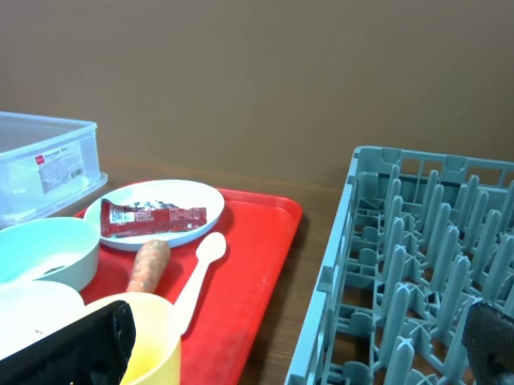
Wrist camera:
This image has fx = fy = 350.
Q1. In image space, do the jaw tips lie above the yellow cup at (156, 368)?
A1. Yes

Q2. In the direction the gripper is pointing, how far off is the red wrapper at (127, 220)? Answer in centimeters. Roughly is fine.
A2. 31 centimeters

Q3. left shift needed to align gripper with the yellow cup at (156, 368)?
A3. Yes

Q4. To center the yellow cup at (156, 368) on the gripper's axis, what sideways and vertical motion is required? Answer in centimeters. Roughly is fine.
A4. Left by 8 centimeters, down by 10 centimeters

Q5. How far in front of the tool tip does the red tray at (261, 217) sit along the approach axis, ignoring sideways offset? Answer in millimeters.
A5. 384 millimeters

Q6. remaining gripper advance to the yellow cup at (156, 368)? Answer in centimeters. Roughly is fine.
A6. 6 centimeters

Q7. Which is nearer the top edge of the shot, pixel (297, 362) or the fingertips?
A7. The fingertips

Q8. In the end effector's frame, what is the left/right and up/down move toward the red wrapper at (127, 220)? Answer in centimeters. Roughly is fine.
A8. Left by 22 centimeters, down by 14 centimeters

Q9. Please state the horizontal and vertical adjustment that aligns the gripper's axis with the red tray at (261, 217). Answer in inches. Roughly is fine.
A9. Left by 2 inches, down by 7 inches

